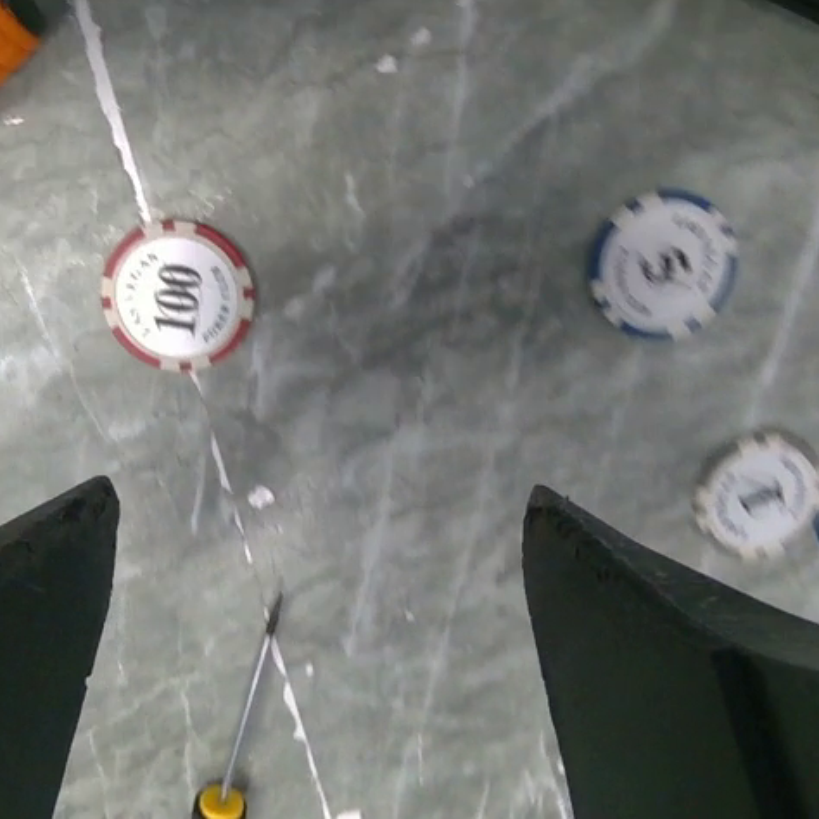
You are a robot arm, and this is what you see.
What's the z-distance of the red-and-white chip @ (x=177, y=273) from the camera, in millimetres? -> about 196 millimetres
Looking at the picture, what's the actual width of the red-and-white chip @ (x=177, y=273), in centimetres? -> about 4.0 centimetres
